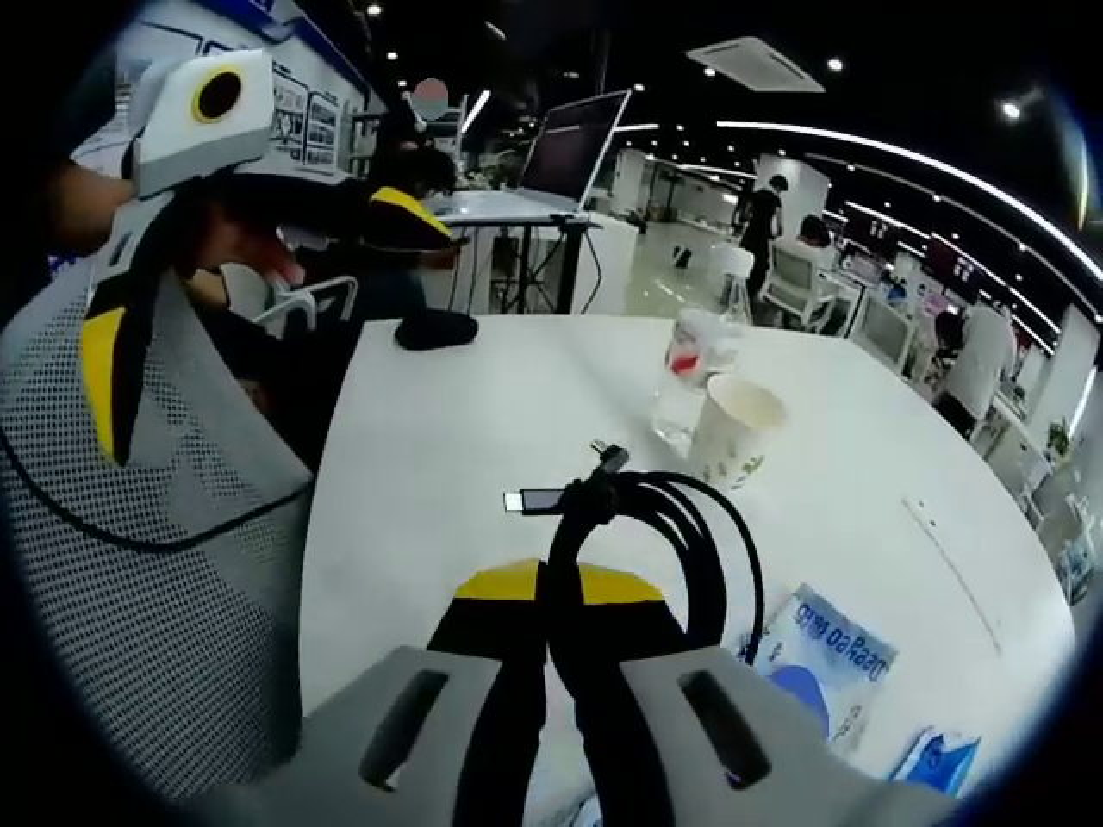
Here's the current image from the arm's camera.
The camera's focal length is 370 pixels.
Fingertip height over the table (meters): 0.078
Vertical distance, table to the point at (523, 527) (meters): 0.000
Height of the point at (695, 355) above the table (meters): 0.088
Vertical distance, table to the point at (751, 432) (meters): 0.072
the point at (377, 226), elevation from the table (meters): 0.170
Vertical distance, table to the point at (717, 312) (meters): 0.124
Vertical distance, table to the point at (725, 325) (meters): 0.117
